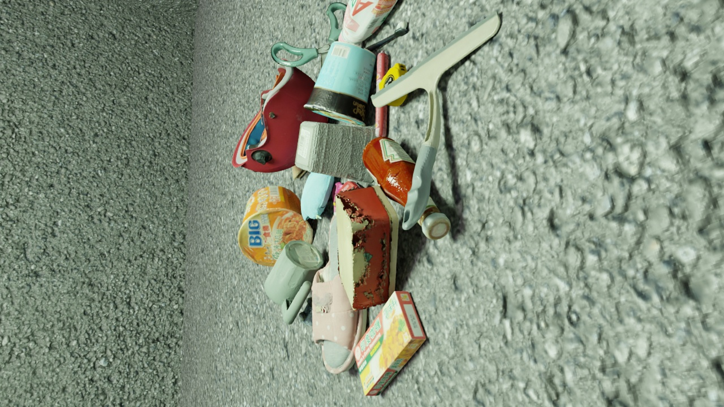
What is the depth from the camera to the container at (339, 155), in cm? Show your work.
Edge pixels: (298, 137), (375, 137)
True size across the line of sight: about 12.7 cm
Size in the image = 375 - 298 = 77 px
Focal length: about 520 px
Distance = focal length * true size / size in the image = 520 * 12.7 / 77 = 85.8 cm
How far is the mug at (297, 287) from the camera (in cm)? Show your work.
Edge pixels: (321, 253), (283, 321)
True size across the line of sight: about 14.5 cm
Size in the image = sqrt((321 - 283)^2 + (321 - 253)^2) = 78 px
Distance = focal length * true size / size in the image = 520 * 14.5 / 78 = 96.7 cm
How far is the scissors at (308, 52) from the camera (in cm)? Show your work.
Edge pixels: (272, 58), (346, 6)
True size across the line of sight: about 17.2 cm
Size in the image = sqrt((346 - 272)^2 + (58 - 6)^2) = 90 px
Distance = focal length * true size / size in the image = 520 * 17.2 / 90 = 99.4 cm
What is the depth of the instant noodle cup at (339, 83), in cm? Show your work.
Edge pixels: (357, 45), (333, 119)
True size across the line of sight: about 13.1 cm
Size in the image = sqrt((357 - 333)^2 + (119 - 45)^2) = 78 px
Distance = focal length * true size / size in the image = 520 * 13.1 / 78 = 87.3 cm
